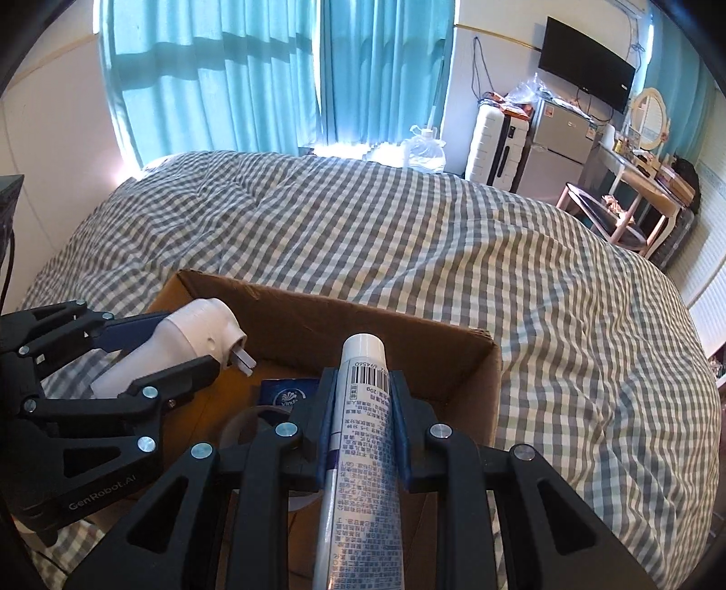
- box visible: True.
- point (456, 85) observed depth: 53.8 in.
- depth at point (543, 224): 13.0 in.
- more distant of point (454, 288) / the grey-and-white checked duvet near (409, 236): The grey-and-white checked duvet near (409, 236).
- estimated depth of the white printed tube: 3.2 in.
